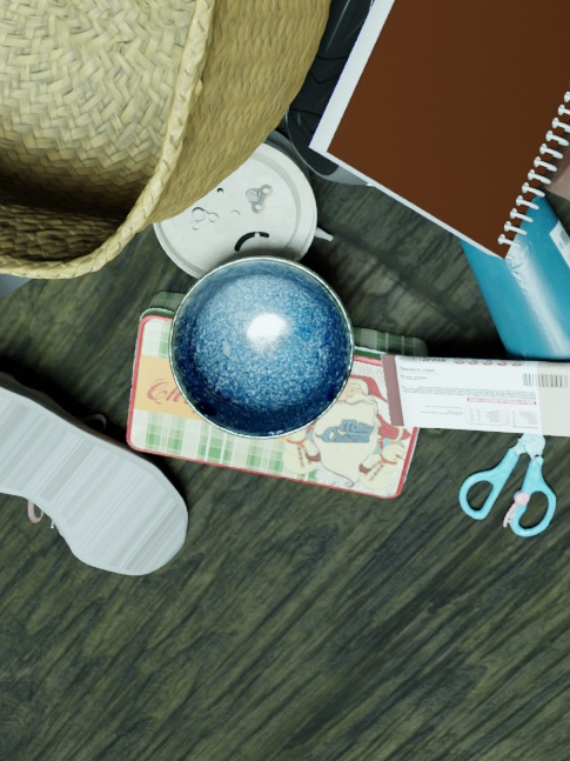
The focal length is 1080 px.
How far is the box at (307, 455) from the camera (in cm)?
76.4
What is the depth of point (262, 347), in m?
0.659
